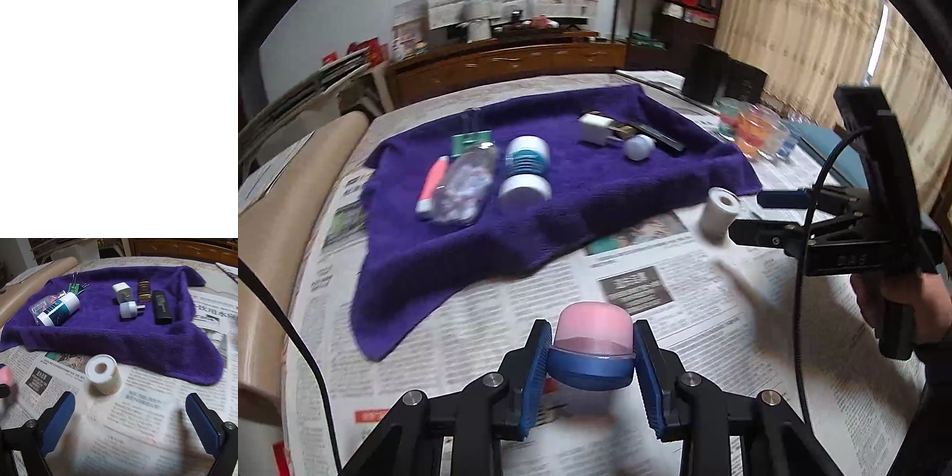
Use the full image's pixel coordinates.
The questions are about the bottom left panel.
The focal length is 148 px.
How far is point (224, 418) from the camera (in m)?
0.11
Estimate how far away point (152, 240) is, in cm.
151.6
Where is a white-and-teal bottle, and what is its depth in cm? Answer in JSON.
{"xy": [58, 309], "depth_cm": 21.1}
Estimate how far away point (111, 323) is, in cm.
20.8
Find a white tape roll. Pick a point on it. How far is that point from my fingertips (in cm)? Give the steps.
Where the fingertips would meet: pixel (131, 394), depth ~ 12.9 cm
White tape roll: pixel (103, 374), depth ~ 12.6 cm
Ahead = object depth - fingertip depth = 12.6 - 12.9 = -0.3 cm
Right of the fingertips ~ -2.4 cm
Down from the fingertips ~ -1.9 cm
Total distance = sqrt(ahead**2 + right**2 + down**2) = sqrt((-0.3)**2 + (-2.4)**2 + (-1.9)**2) = 3.1 cm
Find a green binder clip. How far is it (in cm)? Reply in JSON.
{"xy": [76, 287], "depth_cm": 28.5}
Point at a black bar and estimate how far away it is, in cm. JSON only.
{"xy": [161, 307], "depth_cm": 20.0}
